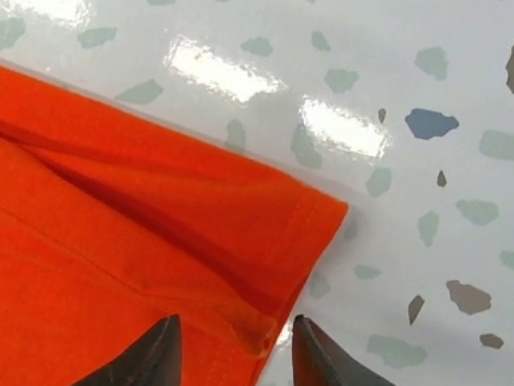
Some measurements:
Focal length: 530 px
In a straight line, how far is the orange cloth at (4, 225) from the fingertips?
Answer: Approximately 4 inches.
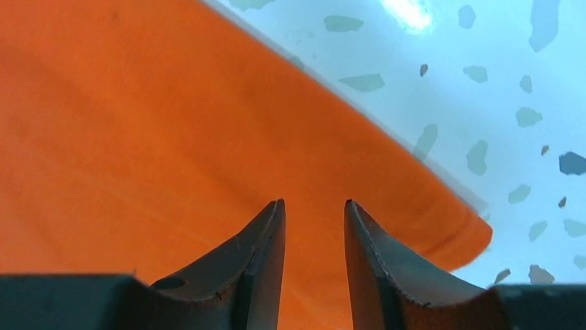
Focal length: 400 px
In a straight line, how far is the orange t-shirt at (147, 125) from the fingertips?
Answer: Approximately 3 inches.
